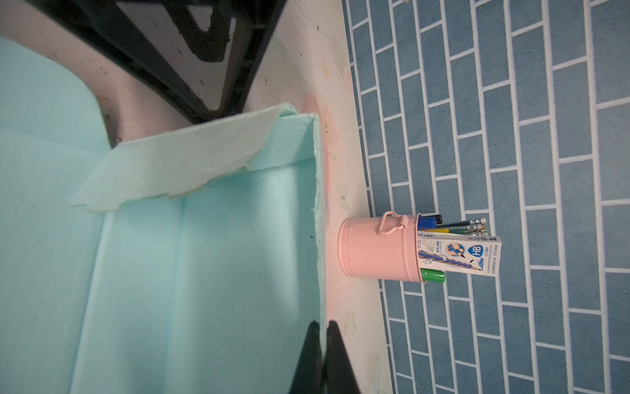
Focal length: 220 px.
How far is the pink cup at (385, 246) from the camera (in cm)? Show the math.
Actual size: about 11.3 cm
Endpoints: (338, 246), (415, 246)
Apparent size = 415 - 338 = 77 px
Distance = focal length * actual size / apparent size = 220 * 11.3 / 77 = 32.3 cm
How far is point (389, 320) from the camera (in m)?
0.518
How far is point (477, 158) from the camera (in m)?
0.394
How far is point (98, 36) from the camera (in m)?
0.064
